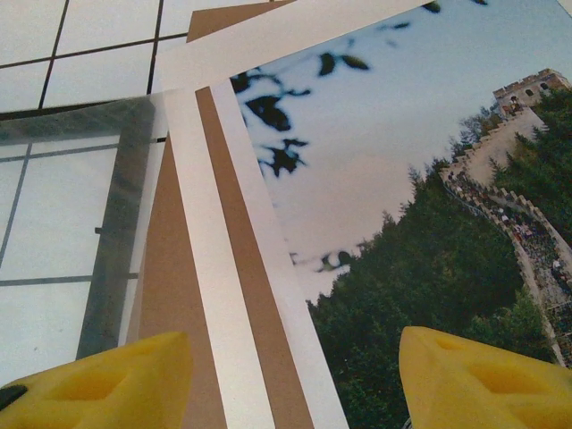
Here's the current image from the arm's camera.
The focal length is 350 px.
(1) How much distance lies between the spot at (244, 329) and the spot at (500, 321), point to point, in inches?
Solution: 5.3
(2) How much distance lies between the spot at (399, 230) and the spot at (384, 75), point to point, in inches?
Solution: 4.4
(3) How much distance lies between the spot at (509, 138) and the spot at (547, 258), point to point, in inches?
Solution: 2.9
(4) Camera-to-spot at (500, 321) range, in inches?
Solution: 7.0
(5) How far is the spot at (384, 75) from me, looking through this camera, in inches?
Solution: 9.5
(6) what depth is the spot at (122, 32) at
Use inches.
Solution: 12.0
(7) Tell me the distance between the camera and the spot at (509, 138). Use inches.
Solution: 8.3
